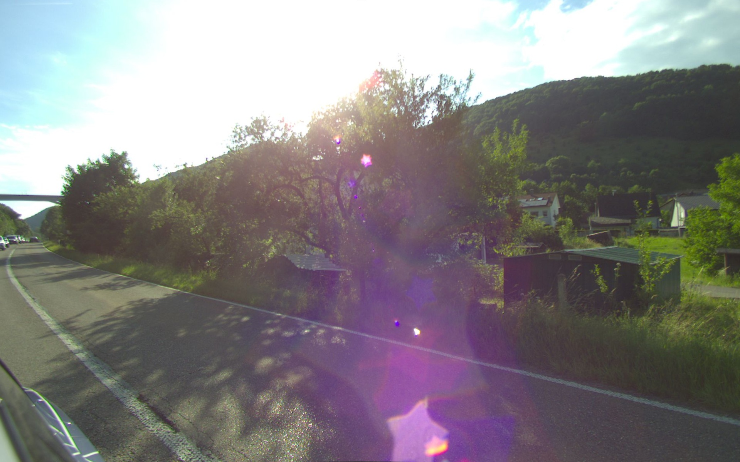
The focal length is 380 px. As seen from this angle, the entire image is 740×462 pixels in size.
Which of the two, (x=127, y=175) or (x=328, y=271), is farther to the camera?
(x=127, y=175)

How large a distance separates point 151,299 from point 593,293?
30.3 feet

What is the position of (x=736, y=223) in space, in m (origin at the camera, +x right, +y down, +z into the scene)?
(25.45, -0.41, 26.26)

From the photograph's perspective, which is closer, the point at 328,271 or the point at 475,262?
the point at 475,262

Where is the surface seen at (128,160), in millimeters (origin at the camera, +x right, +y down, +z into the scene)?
(-21256, -6078, 34650)

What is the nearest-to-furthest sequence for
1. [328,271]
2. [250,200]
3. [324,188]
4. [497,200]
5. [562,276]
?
[562,276] → [497,200] → [328,271] → [250,200] → [324,188]

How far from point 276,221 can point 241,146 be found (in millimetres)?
2927

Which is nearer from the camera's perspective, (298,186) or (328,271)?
(328,271)

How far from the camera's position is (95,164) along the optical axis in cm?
3393

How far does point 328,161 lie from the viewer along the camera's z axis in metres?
12.9

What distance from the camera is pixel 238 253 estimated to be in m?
13.6

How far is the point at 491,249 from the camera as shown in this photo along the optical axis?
7141 millimetres

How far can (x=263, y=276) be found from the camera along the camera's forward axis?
41.1ft

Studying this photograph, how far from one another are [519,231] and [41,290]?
12.7m

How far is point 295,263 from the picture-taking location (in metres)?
12.1

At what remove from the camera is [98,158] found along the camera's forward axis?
112 feet

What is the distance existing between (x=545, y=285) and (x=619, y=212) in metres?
84.6

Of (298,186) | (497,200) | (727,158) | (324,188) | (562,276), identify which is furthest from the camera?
(727,158)

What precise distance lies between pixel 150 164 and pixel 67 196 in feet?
34.8

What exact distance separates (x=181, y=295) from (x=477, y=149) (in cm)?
759

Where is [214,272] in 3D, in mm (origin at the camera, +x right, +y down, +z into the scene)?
(-6309, 1748, 16154)

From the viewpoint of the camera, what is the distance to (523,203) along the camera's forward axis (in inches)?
290

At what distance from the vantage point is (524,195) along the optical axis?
24.4 feet
